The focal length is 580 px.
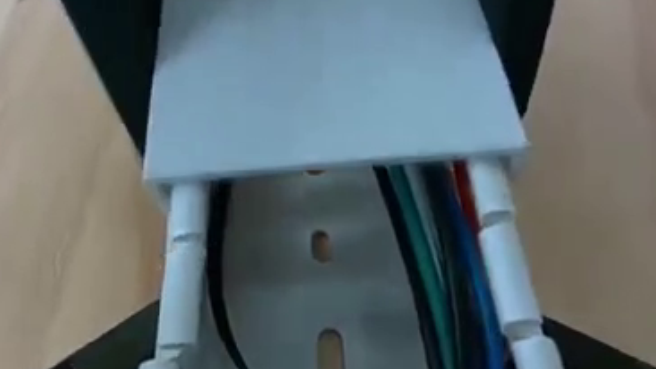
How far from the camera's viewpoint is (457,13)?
9.9 centimetres

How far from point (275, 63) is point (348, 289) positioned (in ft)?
0.20

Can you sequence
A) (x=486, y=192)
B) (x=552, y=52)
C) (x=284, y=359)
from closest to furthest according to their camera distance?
(x=486, y=192) → (x=284, y=359) → (x=552, y=52)

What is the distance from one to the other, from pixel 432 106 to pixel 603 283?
0.288 feet

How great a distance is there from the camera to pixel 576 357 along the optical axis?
7.8cm

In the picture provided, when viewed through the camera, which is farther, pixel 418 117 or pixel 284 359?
pixel 284 359

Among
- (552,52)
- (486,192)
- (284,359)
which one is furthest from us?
(552,52)

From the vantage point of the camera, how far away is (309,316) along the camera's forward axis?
13.2cm

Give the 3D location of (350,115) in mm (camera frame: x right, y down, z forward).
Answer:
(3, -10, 88)

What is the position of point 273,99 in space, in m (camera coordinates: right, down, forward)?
(-0.009, -0.013, 0.090)

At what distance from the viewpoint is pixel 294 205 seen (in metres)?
0.14

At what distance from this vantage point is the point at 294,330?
0.428ft

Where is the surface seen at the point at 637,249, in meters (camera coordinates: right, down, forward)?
(0.078, 0.017, 0.153)

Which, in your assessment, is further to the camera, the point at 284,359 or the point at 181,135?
the point at 284,359

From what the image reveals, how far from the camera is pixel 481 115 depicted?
8.9 centimetres

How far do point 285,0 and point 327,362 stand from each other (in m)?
0.08

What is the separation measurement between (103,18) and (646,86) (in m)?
0.16

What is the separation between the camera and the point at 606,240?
0.15m

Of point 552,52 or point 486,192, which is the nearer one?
point 486,192

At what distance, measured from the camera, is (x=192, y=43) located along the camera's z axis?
0.10 m

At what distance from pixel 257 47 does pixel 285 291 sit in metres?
0.06

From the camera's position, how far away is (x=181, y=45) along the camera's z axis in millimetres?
95

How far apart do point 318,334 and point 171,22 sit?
0.07 meters
